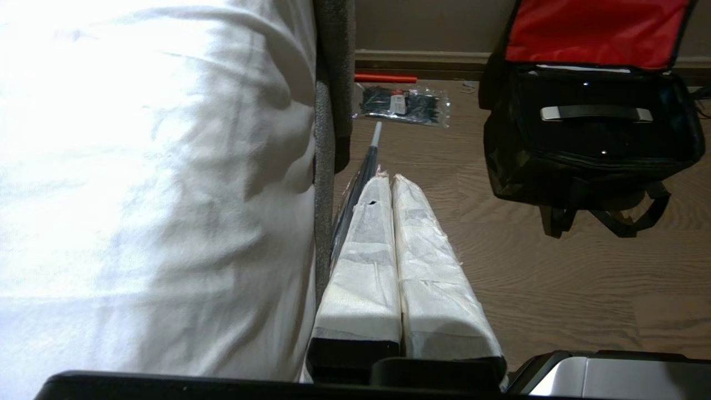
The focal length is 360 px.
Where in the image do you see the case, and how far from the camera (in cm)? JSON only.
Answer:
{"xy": [588, 139], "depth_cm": 63.1}

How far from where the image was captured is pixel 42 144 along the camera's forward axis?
0.476ft

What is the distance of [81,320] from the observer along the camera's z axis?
129 millimetres

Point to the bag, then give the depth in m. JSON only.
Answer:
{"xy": [517, 166], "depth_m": 0.656}

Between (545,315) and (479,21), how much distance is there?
58.3 centimetres

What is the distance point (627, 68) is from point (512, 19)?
9.58 inches

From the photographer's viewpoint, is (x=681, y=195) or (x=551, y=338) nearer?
(x=551, y=338)

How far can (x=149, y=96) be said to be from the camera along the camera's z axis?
0.540ft

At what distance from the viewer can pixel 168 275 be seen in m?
0.147

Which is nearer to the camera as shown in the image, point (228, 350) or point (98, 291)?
point (98, 291)

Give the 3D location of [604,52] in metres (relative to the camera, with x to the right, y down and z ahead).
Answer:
(0.479, -0.295, 0.680)

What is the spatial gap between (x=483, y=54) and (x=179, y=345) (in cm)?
84.6

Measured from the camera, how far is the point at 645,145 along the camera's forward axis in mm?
625

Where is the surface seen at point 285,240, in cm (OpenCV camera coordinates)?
(-4.4, 2.2, 24.4)

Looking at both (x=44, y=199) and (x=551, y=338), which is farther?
(x=551, y=338)

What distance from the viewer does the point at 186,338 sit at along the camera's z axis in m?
0.149

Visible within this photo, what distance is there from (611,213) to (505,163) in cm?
25.9

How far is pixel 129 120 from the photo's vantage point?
0.157 metres

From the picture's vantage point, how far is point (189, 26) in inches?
7.33
